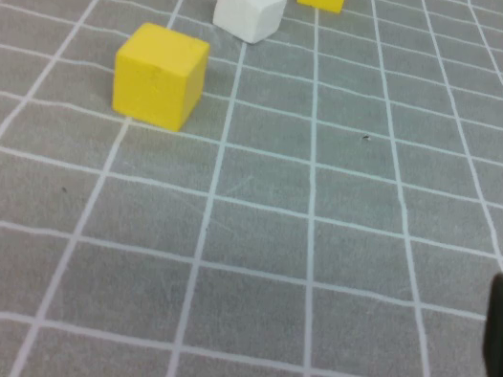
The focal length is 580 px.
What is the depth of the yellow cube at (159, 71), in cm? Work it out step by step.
Physical span: about 4.8 cm
Endpoints: (143, 120), (173, 31)
Apparent span = sqrt((173 - 143)^2 + (120 - 31)^2) = 94 px
Distance = focal length * physical span / apparent span = 580 * 4.8 / 94 = 29.6 cm
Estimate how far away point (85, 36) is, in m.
0.336
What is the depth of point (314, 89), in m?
0.360
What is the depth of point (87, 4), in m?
0.363
